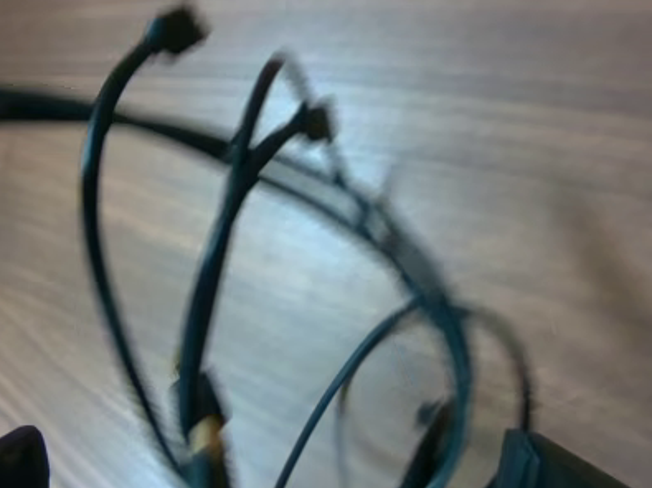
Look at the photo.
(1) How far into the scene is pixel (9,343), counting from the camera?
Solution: 20 in or so.
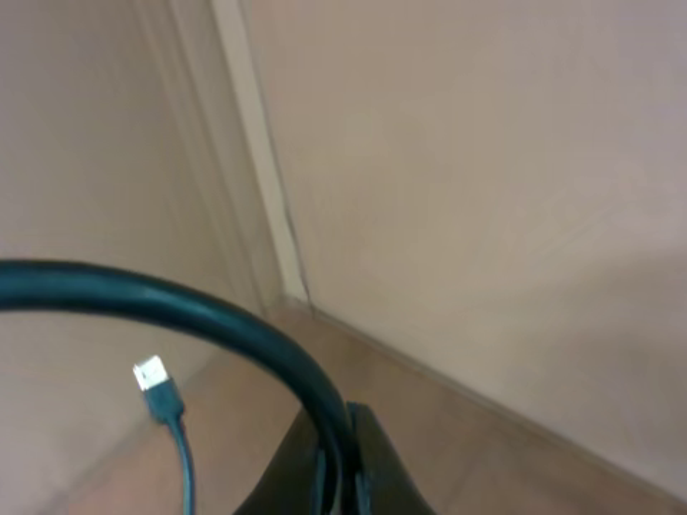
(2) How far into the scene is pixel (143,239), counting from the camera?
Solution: 14 in or so.
